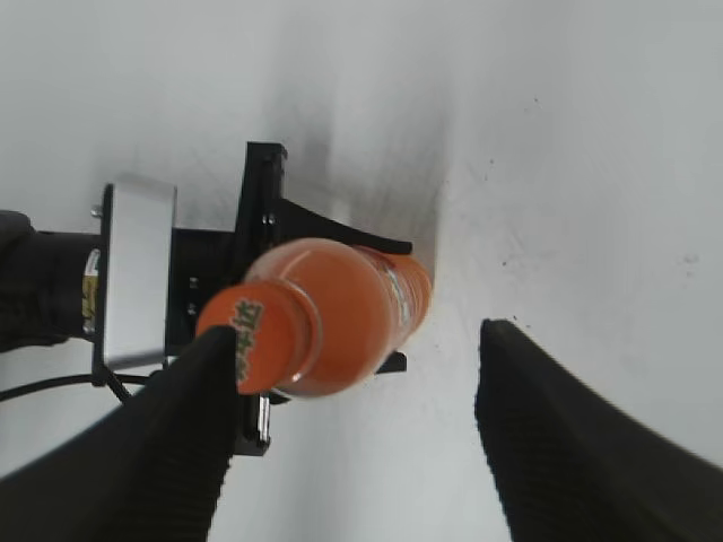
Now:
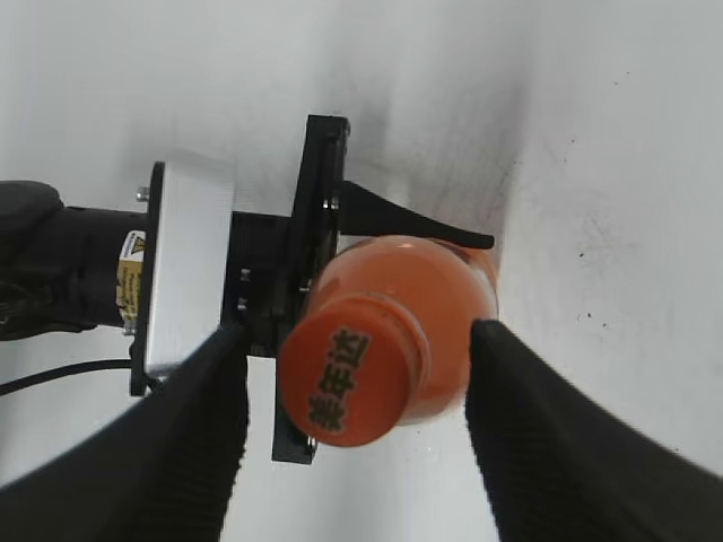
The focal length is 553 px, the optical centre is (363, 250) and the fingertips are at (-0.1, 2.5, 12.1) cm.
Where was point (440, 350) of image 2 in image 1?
[334, 326]
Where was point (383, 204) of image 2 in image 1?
[312, 217]
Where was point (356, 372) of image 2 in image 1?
[253, 333]
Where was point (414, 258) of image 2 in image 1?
[317, 252]
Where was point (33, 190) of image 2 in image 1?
[8, 218]
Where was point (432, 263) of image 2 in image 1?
[333, 257]
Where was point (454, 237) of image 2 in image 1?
[377, 245]
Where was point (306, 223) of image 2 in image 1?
[248, 236]
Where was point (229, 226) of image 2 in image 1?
[171, 236]
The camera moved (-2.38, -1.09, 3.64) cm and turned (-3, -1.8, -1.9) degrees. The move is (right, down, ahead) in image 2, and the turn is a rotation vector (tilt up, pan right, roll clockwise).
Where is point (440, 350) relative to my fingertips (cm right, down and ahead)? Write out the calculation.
Same point in image 1: (334, 326)
Lens distortion: small
Corrected for the turn = (334, 326) rotated by (3, 1.8, 1.9) degrees = (350, 296)
Parallax in x = 350 - 440 = -90 px
Pixels from centre = 350 - 363 = -13 px
Depth = (focal length * move right - pixels from centre * move ahead) / parallax = (553 * (-2.38) - (-13) * 3.64) / (-90) = (-1316.14 - (-47.32)) / (-90) = -1268.82 / (-90) = 14.1 cm
Right of the camera = (x - centre x) * depth / focal length = (440 - 363) * 14.1 / 553 = 2.0 cm
Down from the camera = (y - centre y) * depth / focal length = (350 - 250) * 14.1 / 553 = 2.5 cm
Offset = (right, down, depth) - fingertips = (2.0, 2.5, 14.1) - (-0.1, 2.5, 12.1) = (2.1, 0.0, 2.0) cm
Between the fingers? no
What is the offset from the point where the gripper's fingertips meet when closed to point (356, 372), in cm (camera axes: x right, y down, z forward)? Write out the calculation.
Same point in image 1: (253, 333)
Lens distortion: small
Corrected for the turn = (253, 333) rotated by (3, 1.8, 1.9) degrees = (269, 300)
Parallax in x = 269 - 356 = -87 px
Pixels from centre = 269 - 363 = -94 px
Depth = (focal length * move right - pixels from centre * move ahead) / parallax = (553 * (-2.38) - (-94) * 3.64) / (-87) = (-1316.14 - (-342.16)) / (-87) = -973.98 / (-87) = 11.2 cm
Right of the camera = (x - centre x) * depth / focal length = (356 - 363) * 11.2 / 553 = -0.1 cm
Down from the camera = (y - centre y) * depth / focal length = (372 - 250) * 11.2 / 553 = 2.5 cm
Offset = (right, down, depth) - fingertips = (-0.1, 2.5, 11.2) - (-0.1, 2.5, 12.1) = (0.0, 0.0, -0.9) cm
Between the fingers? yes
